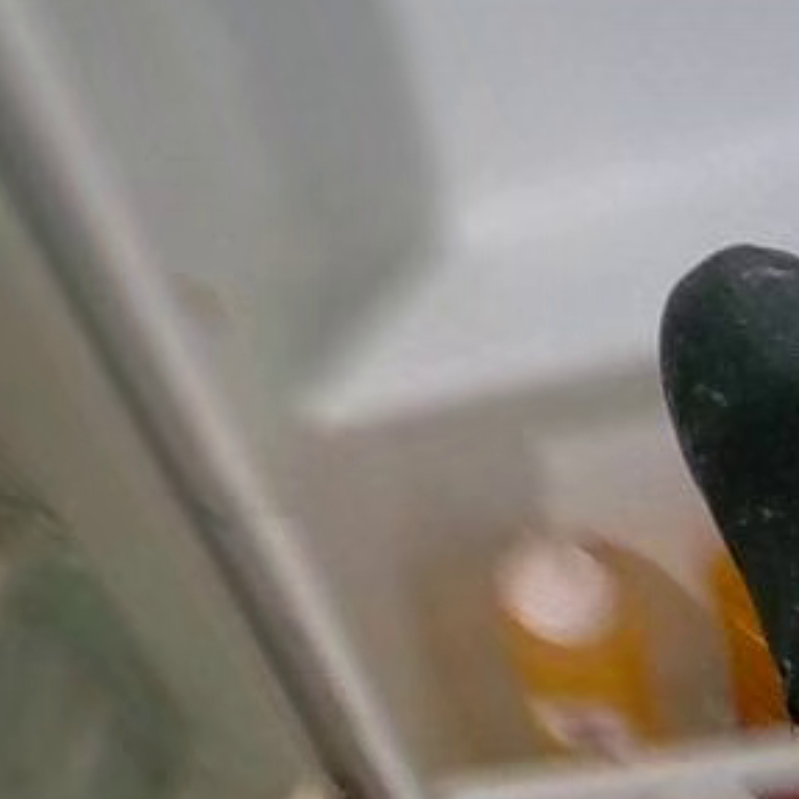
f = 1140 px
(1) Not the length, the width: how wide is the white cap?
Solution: About 4.6 cm
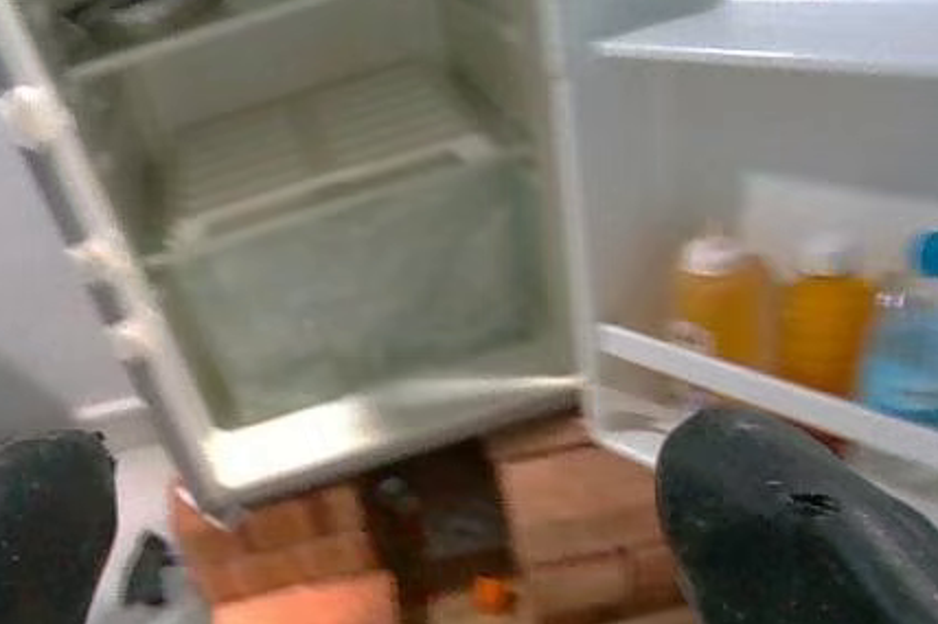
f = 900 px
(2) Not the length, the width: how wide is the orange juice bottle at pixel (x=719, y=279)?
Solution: About 6.7 cm
